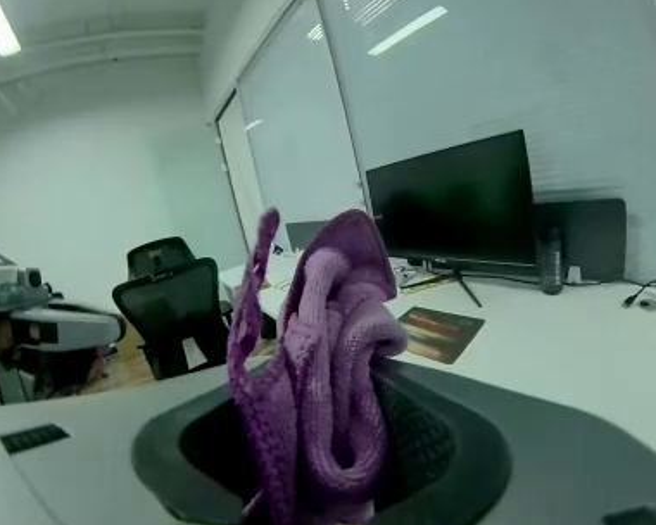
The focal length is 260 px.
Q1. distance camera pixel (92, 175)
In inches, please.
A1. 87.3in.

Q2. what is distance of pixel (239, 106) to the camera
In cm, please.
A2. 212.6cm.

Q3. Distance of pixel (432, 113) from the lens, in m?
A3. 0.836m.

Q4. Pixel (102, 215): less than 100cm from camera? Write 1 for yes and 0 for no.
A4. 0

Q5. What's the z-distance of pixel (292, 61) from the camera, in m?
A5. 1.339m.

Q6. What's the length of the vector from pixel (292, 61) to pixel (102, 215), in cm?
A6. 260.7cm.

